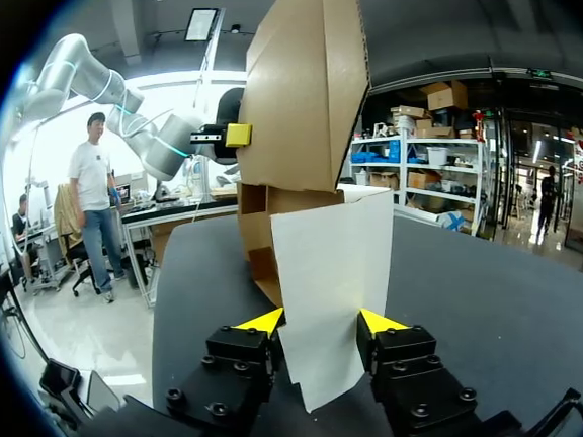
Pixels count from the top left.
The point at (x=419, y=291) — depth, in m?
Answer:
About 0.233 m.
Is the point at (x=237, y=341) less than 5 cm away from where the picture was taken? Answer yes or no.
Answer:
No.
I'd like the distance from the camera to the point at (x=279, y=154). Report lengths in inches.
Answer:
About 5.8 in.
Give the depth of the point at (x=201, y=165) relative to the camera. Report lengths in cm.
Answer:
About 132.4 cm.
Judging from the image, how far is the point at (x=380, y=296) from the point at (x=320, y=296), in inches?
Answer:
About 2.0 in.
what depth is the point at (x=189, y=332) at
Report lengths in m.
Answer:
About 0.185 m.
